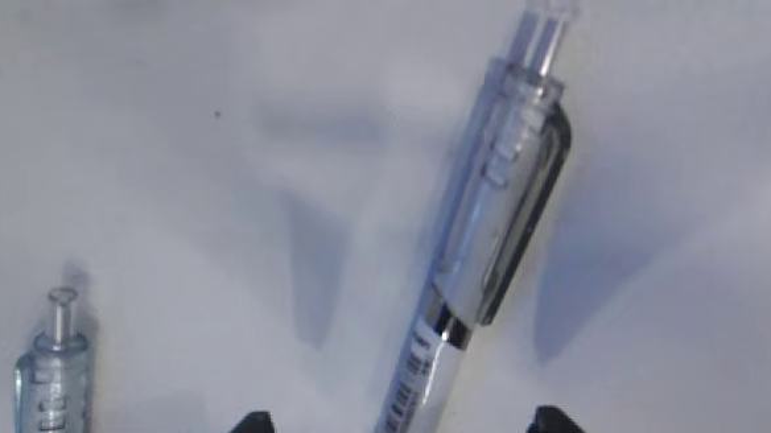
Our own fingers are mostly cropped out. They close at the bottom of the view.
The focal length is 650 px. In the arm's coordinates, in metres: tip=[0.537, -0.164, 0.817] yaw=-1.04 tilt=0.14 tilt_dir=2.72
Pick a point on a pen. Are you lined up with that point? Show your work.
Pen: at (52, 372)
Spot straight below the gripper: (401, 388)
Gap right in the image ≈ -0.074 m
Gap up in the image ≈ -0.001 m
Image right, in the arm's axes = (cos(yaw), sin(yaw)) = (cos(-1.04), sin(-1.04)) = (0.506, -0.862)
Image up, in the arm's axes = (-sin(yaw), cos(yaw)) = (0.862, 0.506)
Move = gap right × image right + gap up × image up = -0.074 × (0.506, -0.862) + (-0.001) × (0.862, 0.506) = (-0.038, 0.063) m
Target = tip + move = (0.537, -0.164) + (-0.038, 0.063) = (0.499, -0.101) m
Length of the move = √((-0.038)² + 0.063²) = 0.074 m
Lined up (within 0.02 m)? 0.074 ≥ 0.02, so no
